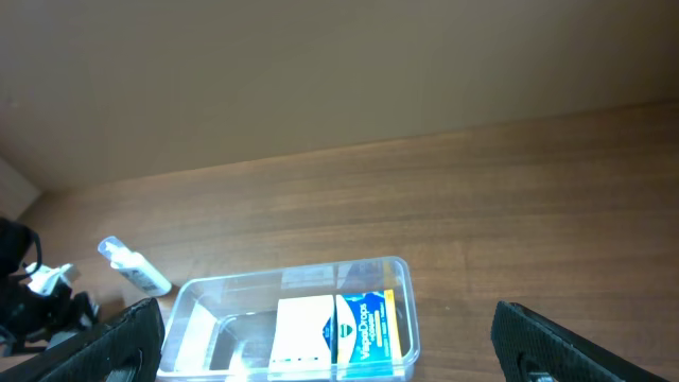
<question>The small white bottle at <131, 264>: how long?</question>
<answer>~13.6 centimetres.</answer>
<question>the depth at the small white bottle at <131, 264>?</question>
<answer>~54.8 centimetres.</answer>
